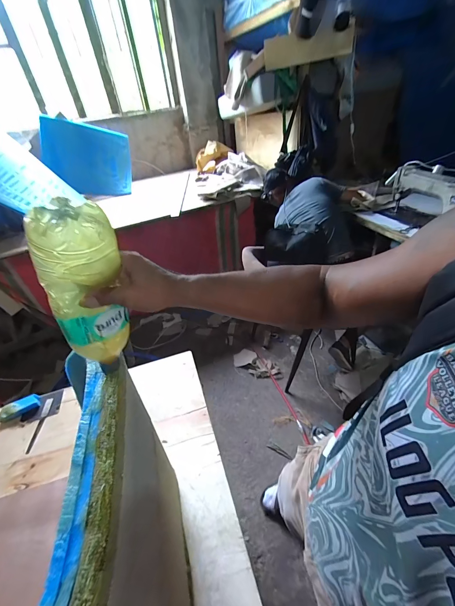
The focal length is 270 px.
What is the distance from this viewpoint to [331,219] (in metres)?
1.39

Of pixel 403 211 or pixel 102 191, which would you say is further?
pixel 102 191

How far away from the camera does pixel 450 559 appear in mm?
194

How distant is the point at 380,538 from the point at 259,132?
2.49 meters

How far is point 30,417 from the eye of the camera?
3.340 feet

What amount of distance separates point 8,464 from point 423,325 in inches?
47.66

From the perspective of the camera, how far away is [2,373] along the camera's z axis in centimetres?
203.8

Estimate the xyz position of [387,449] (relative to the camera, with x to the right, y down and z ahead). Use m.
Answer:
(0.145, 0.133, 0.244)

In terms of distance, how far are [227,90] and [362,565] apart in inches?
116.27

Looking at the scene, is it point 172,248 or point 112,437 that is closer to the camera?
point 112,437

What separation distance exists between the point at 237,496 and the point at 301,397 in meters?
0.61

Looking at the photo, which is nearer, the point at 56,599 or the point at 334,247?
the point at 56,599

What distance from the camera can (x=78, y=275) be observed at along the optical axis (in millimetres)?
301

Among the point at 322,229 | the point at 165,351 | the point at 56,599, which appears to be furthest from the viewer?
the point at 165,351

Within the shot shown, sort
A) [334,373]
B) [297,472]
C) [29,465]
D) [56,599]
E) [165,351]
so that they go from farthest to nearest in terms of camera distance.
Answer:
[165,351] > [334,373] > [29,465] > [297,472] > [56,599]

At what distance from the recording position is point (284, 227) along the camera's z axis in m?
1.33

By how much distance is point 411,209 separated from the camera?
1.53 m

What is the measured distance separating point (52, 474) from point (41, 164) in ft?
7.31

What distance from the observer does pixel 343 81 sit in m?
1.61

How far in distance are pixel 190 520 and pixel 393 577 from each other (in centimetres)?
63.4

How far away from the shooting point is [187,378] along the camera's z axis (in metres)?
1.10

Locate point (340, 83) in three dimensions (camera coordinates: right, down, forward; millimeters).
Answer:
(682, -1327, 1628)

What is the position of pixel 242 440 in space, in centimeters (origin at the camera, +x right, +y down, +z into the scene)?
(7.8, 72.6, 141.8)
